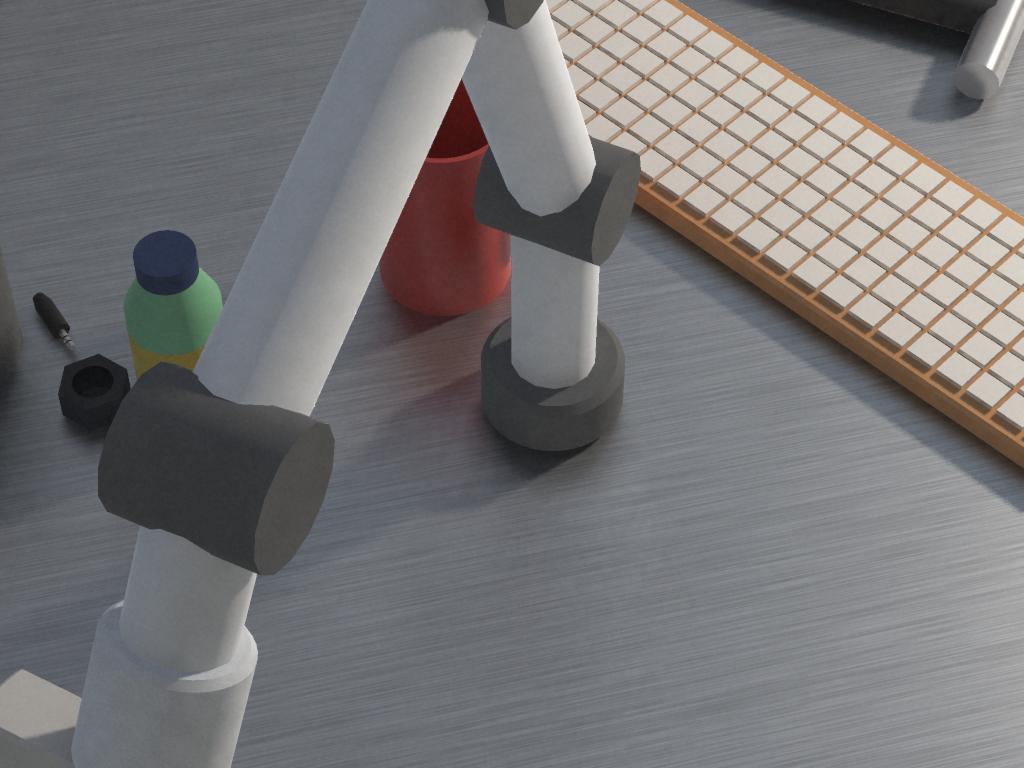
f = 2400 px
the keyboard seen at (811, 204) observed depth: 4 ft
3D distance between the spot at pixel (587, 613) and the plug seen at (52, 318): 1 ft
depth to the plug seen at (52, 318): 4 ft
